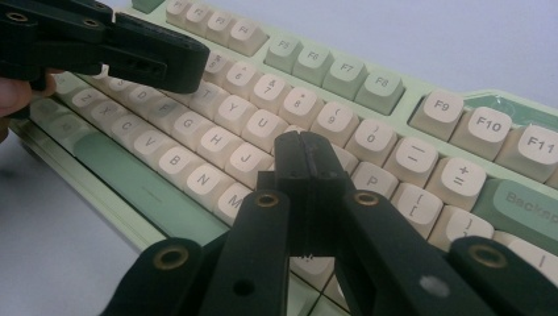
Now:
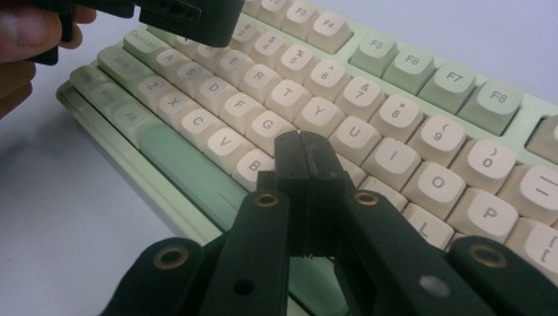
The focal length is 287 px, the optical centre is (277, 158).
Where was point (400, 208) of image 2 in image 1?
hidden
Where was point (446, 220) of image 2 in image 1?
hidden
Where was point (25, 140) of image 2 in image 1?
out of view
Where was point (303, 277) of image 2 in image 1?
hidden
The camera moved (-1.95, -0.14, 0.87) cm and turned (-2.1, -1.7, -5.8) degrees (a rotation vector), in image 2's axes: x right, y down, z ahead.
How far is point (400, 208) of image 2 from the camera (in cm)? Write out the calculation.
Match in image 1: hidden, so can't triangulate
Depth ≈ 10.6 cm
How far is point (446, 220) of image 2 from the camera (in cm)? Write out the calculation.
Match in image 1: hidden, so can't triangulate
Depth ≈ 10.5 cm
